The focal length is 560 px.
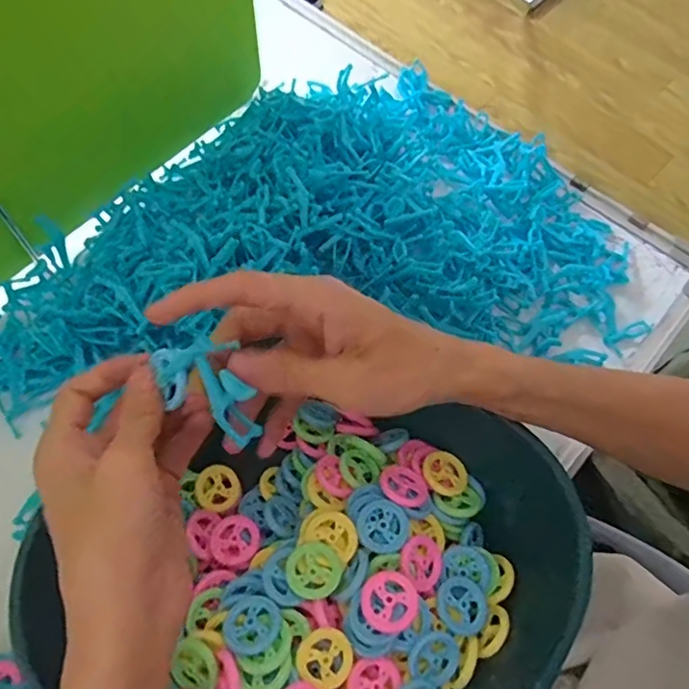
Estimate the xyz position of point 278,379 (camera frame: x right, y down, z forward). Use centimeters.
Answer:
(-3.1, 1.6, 25.7)

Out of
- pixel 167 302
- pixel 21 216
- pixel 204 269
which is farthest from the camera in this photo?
pixel 21 216

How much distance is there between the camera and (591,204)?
1.658 ft

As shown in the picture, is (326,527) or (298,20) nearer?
(326,527)

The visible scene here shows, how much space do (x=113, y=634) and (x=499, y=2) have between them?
1.563 metres

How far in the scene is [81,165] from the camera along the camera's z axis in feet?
1.542

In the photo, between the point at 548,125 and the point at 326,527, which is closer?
the point at 326,527

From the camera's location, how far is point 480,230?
18.33 inches

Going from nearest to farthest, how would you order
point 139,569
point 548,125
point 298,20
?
point 139,569
point 298,20
point 548,125

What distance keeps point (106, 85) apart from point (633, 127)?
1.152 m

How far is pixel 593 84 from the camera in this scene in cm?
128.7

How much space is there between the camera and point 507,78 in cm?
130.2

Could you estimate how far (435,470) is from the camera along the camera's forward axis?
1.151 feet

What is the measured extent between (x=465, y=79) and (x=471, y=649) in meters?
1.310

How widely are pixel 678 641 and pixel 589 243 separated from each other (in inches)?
11.67

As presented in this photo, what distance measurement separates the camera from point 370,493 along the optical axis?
13.10 inches

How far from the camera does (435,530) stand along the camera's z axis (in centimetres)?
34.0

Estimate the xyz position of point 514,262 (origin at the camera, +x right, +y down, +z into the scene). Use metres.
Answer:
(0.139, -0.067, 0.454)

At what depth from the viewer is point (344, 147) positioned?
464 mm

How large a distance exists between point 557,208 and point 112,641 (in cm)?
46.7

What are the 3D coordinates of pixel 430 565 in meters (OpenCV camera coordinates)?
(0.050, 0.129, 0.324)

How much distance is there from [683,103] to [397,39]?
667 mm

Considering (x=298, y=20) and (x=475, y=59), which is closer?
(x=298, y=20)
